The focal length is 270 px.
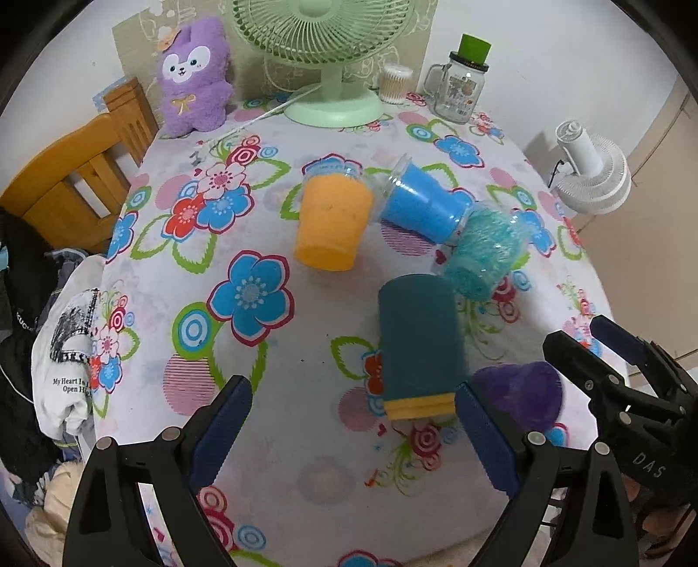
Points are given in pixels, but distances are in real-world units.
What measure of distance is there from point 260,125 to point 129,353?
383mm

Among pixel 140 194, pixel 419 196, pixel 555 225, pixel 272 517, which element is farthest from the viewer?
pixel 555 225

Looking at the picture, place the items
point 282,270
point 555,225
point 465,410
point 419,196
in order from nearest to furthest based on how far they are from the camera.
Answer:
point 465,410 → point 419,196 → point 282,270 → point 555,225

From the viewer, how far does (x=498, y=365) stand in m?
0.232

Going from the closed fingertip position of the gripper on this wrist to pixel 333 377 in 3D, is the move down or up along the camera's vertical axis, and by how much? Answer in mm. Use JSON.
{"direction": "down", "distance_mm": 27}

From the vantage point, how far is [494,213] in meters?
0.218

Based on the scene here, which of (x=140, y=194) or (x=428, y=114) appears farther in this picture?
(x=428, y=114)

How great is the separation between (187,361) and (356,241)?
19.1 cm

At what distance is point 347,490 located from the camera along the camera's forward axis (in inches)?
7.20

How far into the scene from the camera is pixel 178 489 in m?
0.046

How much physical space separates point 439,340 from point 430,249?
0.127m

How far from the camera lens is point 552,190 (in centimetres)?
59.4

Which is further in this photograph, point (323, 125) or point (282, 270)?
point (323, 125)

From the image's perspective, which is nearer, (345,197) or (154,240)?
(345,197)

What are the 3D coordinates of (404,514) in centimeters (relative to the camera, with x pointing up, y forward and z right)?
(-18.2, 17.6, 4.6)

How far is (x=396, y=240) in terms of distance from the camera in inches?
10.83

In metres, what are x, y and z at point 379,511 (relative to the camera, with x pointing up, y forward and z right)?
(-0.176, 0.176, 0.024)

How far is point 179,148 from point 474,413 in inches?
20.14

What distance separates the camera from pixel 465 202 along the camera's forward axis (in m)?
0.309

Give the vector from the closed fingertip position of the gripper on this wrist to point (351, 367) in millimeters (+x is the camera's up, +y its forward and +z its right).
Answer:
(-19, 93, 0)

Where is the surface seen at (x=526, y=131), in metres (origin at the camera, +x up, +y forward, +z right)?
(0.525, 0.553, 0.532)

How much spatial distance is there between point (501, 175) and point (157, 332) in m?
0.512

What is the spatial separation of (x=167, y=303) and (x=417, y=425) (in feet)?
0.882

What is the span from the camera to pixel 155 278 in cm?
23.8

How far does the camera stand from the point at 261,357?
220 millimetres

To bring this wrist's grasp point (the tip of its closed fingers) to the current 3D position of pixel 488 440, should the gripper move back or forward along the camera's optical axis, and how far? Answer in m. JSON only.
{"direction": "back", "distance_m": 0.054}

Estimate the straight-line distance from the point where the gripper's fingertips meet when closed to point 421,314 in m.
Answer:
0.085
